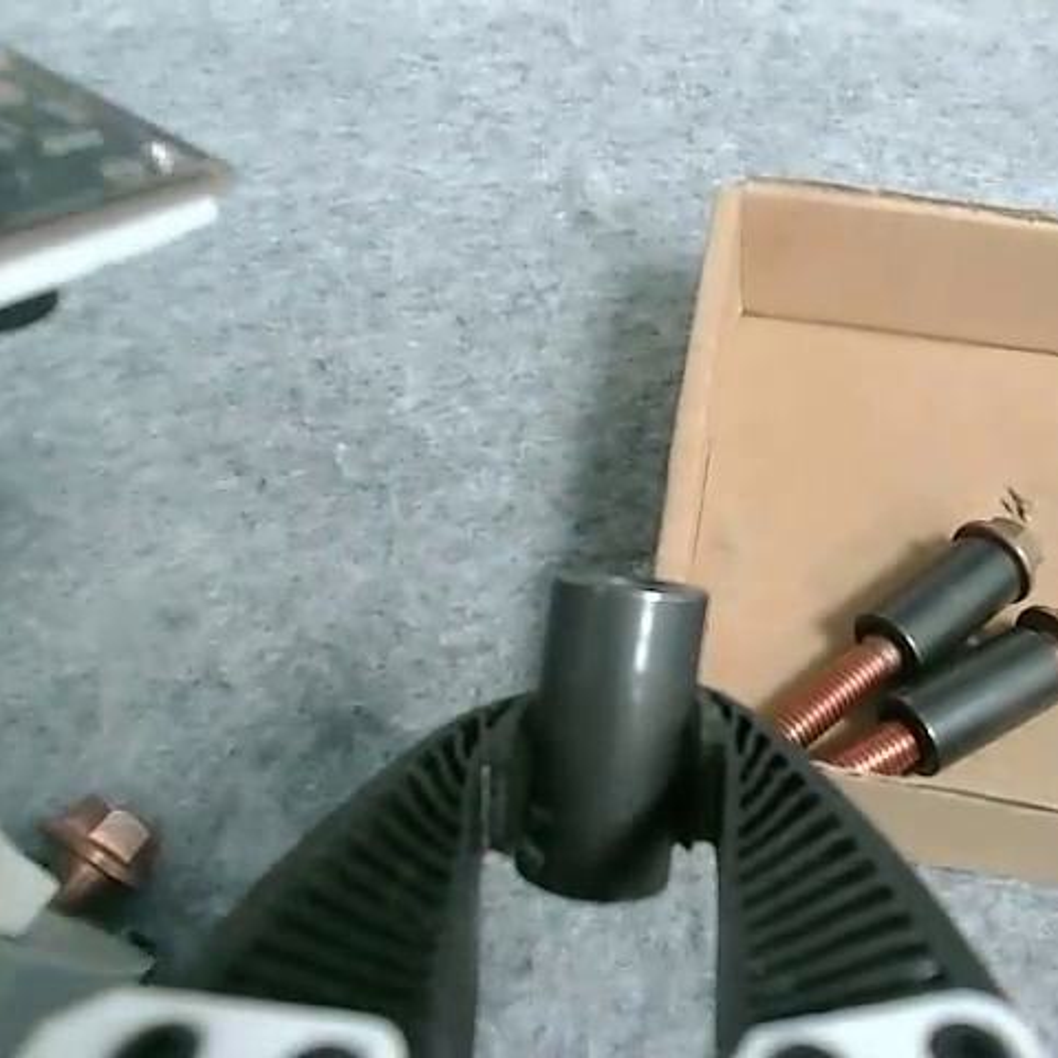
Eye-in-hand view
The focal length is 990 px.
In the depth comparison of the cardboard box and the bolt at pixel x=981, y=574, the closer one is the bolt.
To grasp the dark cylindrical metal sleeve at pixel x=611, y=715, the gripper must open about 1.8 cm.
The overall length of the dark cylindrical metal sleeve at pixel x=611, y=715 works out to 3.6 cm.
